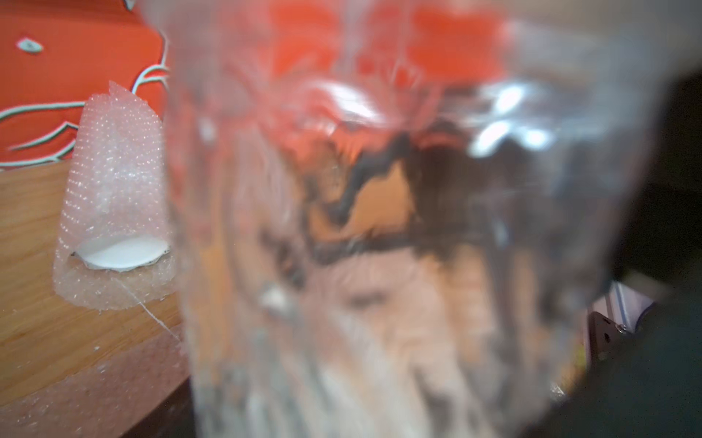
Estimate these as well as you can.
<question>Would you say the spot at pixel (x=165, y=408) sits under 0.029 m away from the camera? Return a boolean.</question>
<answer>false</answer>
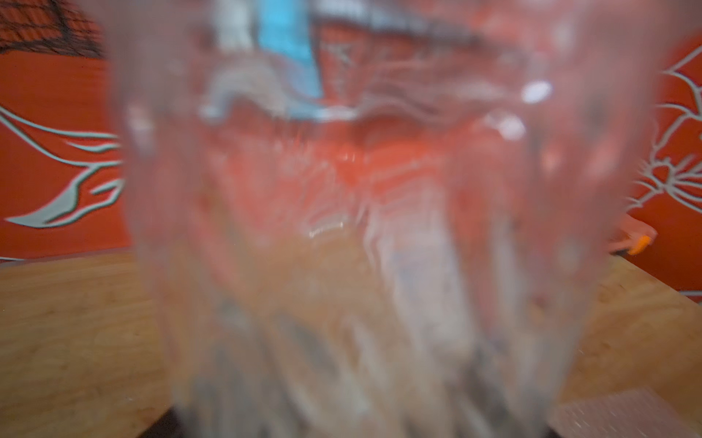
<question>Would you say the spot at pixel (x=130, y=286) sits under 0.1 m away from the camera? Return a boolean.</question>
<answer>false</answer>
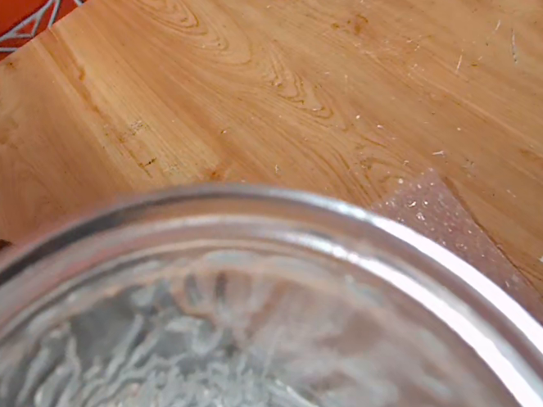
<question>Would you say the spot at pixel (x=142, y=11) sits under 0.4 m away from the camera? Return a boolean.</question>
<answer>false</answer>
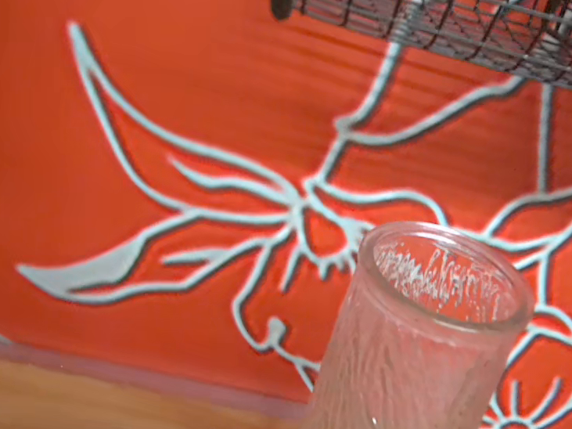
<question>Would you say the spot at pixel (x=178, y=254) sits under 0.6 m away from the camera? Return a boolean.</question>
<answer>true</answer>
